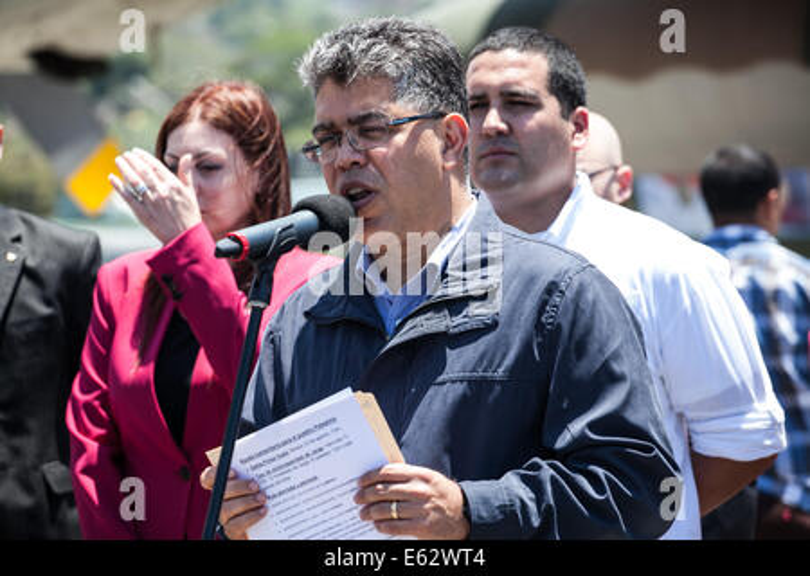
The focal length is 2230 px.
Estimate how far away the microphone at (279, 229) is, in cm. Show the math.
Opposite edges: (215, 245), (354, 212)
Physical span across the line of sight ≈ 25.4 cm
Span in the image = √((354 − 215)² + (245 − 212)²) = 143 px
Distance = focal length × physical span / span in the image = 2230 × 25.4 / 143 = 396.1 cm
